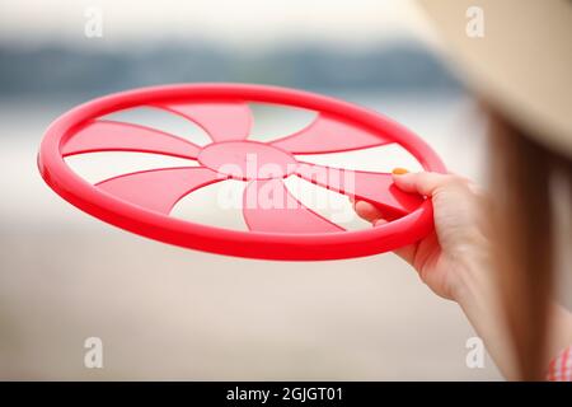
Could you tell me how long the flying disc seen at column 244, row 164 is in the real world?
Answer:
26.5 centimetres
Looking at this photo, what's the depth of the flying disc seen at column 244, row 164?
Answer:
80.2 centimetres
